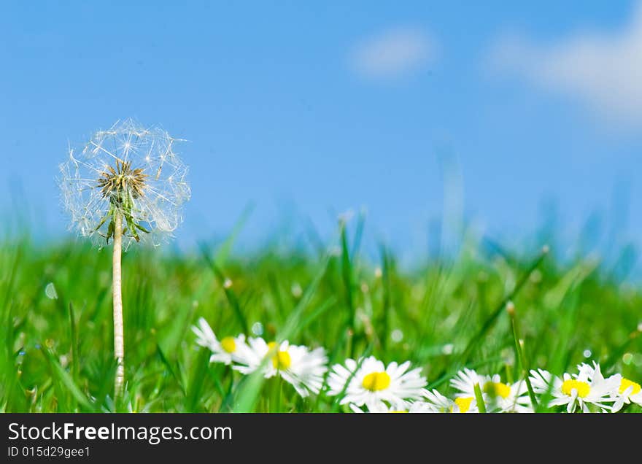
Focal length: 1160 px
Could you tell me how long the daisy flower @ (376, 383) is in the real world in inches? 1.0
